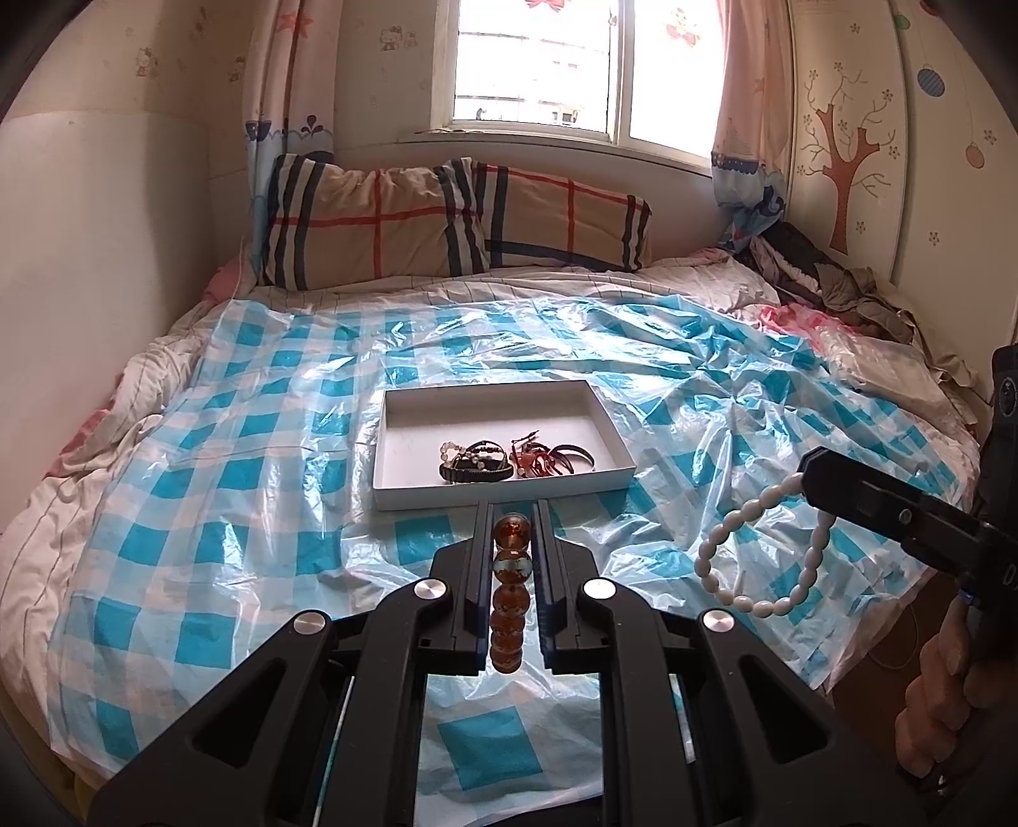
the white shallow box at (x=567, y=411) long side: 0.307 metres
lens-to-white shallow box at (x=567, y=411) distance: 0.564 metres
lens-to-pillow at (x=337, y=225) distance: 0.890 metres
